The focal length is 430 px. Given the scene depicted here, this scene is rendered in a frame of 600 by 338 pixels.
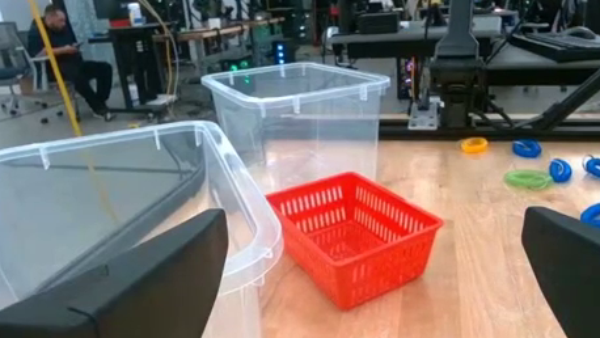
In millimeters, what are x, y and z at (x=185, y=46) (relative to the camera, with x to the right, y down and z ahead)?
(-977, -1055, 3674)

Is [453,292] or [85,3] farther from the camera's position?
[85,3]

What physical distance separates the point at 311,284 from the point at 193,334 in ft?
0.98

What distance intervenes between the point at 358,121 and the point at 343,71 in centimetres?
10.0

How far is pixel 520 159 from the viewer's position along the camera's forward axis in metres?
0.60

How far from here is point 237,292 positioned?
8.02 inches

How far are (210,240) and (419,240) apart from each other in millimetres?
275

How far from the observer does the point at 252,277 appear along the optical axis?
192 mm

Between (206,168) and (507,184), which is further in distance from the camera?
(507,184)

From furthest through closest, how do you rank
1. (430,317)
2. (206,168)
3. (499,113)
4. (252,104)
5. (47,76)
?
(47,76) > (499,113) > (252,104) > (206,168) > (430,317)

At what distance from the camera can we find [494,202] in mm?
488

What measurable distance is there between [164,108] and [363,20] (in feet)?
9.40

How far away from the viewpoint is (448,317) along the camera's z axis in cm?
32.5

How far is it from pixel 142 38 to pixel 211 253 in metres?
3.79

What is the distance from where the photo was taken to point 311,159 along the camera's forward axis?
48.5 centimetres

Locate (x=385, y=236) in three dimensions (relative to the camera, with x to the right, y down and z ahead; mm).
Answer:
(84, 66, 412)

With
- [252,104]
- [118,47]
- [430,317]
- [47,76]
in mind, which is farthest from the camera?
[47,76]

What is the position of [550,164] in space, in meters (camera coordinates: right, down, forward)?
(0.335, -0.006, 0.541)

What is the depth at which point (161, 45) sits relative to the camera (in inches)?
143.18

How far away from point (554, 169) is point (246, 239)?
0.47 metres

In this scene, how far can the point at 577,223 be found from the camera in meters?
0.09

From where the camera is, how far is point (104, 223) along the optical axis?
38.7cm
